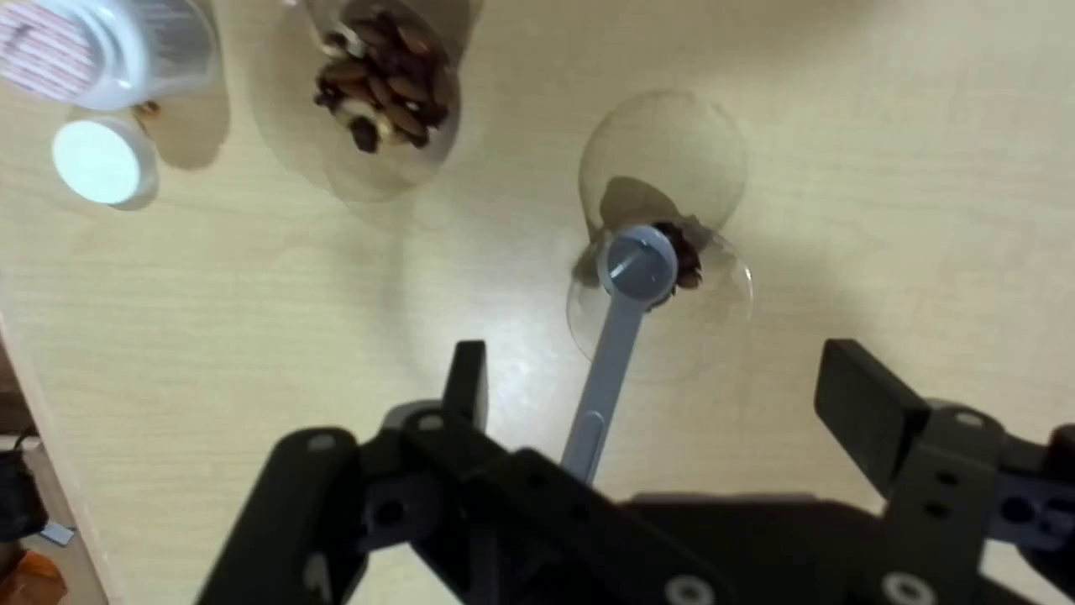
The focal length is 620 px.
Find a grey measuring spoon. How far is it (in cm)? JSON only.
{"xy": [606, 369], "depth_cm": 30.8}
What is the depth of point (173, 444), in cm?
42.3
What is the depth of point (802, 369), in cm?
38.7
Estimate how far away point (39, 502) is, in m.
1.317
